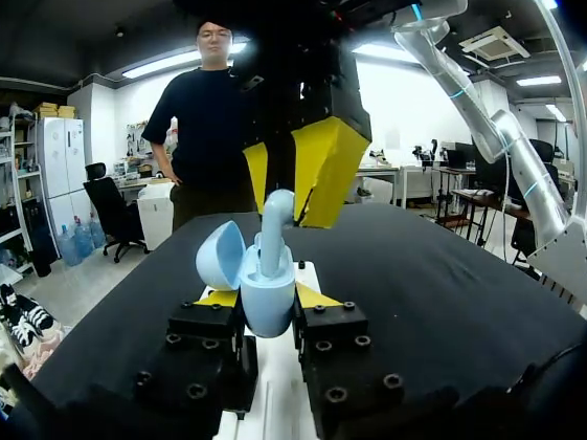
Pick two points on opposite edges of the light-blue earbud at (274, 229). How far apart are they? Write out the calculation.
Physical size ≈ 3.5 cm
Opposite edges: (267, 275), (282, 189)
Apparent size = √((282 - 267)² + (275 - 189)²) = 87 px
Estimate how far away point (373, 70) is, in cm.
271.3
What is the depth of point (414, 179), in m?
3.005
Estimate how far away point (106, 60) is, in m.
2.275
